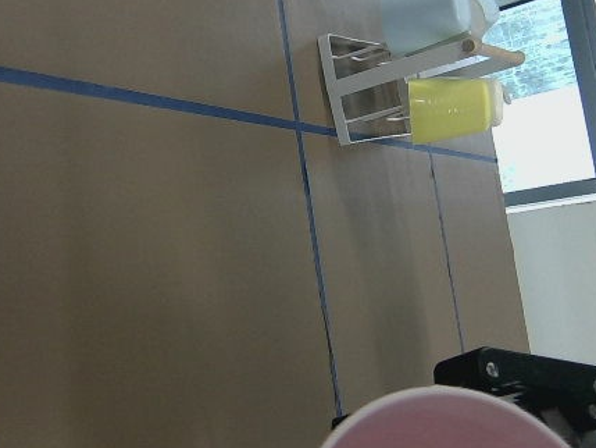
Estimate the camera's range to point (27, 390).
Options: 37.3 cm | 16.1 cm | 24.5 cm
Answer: 37.3 cm
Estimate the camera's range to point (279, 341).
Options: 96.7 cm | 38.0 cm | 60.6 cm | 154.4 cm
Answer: 60.6 cm
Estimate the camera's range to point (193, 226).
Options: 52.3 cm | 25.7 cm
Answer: 52.3 cm
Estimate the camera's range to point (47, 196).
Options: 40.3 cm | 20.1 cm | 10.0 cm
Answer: 40.3 cm
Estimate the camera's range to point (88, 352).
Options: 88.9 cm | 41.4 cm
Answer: 41.4 cm
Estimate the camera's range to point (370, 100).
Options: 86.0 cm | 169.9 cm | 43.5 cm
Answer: 86.0 cm
